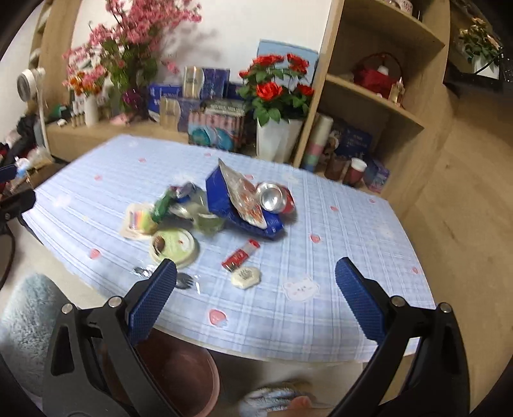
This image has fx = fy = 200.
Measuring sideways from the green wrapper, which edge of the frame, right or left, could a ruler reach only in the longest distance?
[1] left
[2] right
[2] right
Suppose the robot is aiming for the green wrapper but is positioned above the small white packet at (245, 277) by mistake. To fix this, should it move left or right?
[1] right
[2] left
[2] left
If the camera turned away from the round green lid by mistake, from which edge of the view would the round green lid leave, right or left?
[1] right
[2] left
[2] left
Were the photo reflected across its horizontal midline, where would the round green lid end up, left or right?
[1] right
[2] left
[2] left
